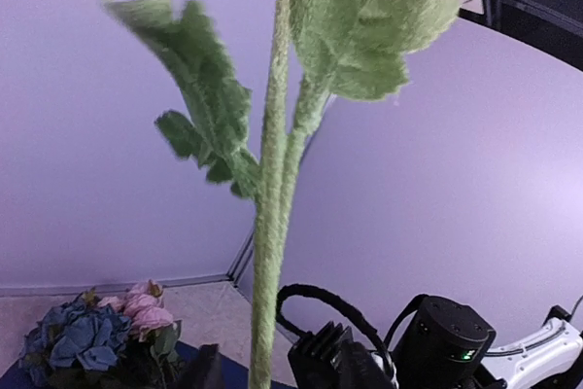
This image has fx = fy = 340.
<question>Move the end effector until it points at the hydrangea at (72, 338) — how far in each direction, sideways and vertical? A rough figure will do.</question>
<answer>Left by 0.28 m, down by 0.26 m.</answer>
<question>Report the distance the hydrangea at (72, 338) lies ahead of the fingertips along the gripper's heading. A rough figure will do.</question>
<answer>0.19 m.</answer>
